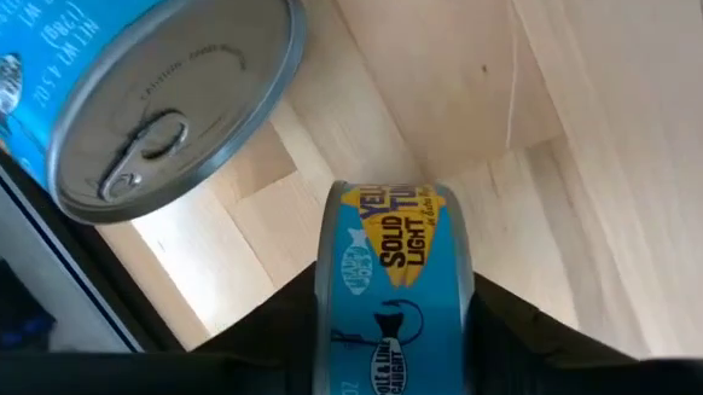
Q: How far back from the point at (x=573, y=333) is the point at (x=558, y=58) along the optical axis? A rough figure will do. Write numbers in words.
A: Two inches.
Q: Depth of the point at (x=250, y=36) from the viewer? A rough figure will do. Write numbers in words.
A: Four inches.
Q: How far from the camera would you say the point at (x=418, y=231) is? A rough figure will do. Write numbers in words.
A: Three inches.
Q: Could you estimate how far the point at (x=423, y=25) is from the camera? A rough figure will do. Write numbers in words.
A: Five inches.
